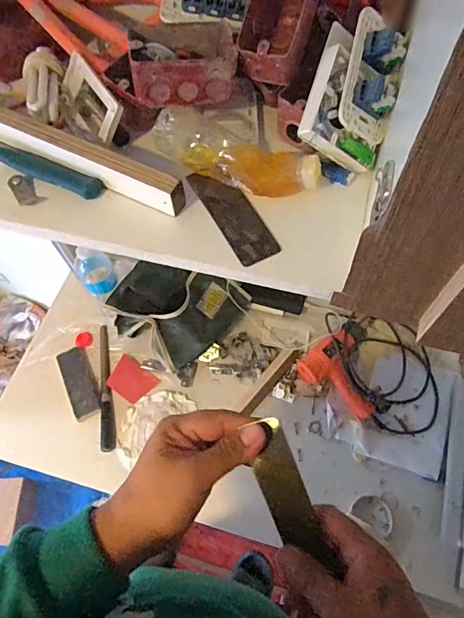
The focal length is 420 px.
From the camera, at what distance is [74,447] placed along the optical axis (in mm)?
916

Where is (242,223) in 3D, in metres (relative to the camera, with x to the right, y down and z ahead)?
(0.011, -0.086, 0.420)

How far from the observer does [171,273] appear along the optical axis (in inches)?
36.72

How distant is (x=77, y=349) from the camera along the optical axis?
1022 millimetres

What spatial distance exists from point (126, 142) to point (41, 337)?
0.717m

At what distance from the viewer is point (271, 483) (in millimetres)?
328

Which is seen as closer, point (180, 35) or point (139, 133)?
point (180, 35)

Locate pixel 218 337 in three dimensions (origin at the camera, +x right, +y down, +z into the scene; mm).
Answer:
(-34, 70, 1007)

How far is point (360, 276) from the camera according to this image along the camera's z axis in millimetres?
344

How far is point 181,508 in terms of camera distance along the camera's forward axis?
0.294 m

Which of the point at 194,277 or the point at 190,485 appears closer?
the point at 190,485

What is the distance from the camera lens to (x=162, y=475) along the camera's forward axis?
298mm

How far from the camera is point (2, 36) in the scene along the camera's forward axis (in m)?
0.500

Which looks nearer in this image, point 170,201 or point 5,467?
point 170,201

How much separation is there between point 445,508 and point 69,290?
3.292 feet

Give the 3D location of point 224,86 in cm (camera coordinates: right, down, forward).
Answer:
(-0.7, -22.4, 41.9)

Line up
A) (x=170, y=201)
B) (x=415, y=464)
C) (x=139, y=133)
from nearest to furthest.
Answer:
(x=170, y=201)
(x=139, y=133)
(x=415, y=464)

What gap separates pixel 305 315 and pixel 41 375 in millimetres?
655

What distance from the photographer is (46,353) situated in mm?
1015

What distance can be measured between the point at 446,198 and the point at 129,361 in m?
0.863

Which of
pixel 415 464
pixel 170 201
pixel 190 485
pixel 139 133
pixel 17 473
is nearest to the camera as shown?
pixel 190 485

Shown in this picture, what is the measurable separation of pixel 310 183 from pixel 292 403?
0.640 meters

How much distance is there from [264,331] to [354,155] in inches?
25.72
